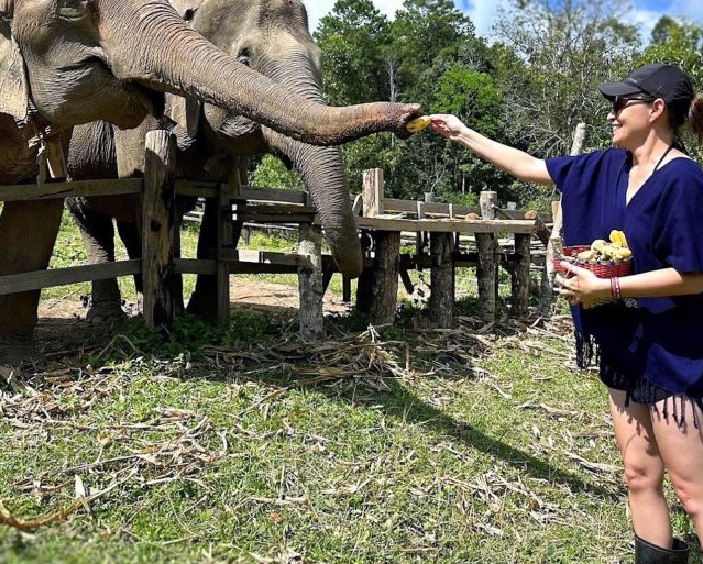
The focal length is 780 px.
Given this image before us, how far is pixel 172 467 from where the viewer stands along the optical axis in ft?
11.9

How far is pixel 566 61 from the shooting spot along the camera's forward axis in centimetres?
2304

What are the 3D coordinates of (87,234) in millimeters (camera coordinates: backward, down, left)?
(-7863, -480, 2682)

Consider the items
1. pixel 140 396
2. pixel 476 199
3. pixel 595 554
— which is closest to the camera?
pixel 595 554

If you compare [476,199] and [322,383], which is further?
[476,199]

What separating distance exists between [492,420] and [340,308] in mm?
4194

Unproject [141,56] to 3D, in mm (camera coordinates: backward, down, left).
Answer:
(-4019, -1178, 1099)

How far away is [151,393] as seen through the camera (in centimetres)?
445

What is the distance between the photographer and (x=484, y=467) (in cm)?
420

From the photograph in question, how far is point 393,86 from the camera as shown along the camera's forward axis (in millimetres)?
35985

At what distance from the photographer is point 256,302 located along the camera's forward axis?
9207 mm

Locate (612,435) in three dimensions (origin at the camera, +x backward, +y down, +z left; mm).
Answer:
(-5153, 1001, -1697)

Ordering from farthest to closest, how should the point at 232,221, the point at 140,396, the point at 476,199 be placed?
the point at 476,199 > the point at 232,221 > the point at 140,396

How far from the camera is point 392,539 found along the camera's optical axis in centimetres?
339

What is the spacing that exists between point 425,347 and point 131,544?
150 inches

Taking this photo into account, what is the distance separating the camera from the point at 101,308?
286 inches

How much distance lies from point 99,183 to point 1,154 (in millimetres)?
620

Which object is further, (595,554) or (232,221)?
(232,221)

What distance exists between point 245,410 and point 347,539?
1.25m

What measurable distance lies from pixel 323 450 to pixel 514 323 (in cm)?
444

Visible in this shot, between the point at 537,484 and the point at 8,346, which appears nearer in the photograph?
the point at 537,484

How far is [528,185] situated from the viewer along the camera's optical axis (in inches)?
1058

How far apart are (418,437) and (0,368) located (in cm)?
245
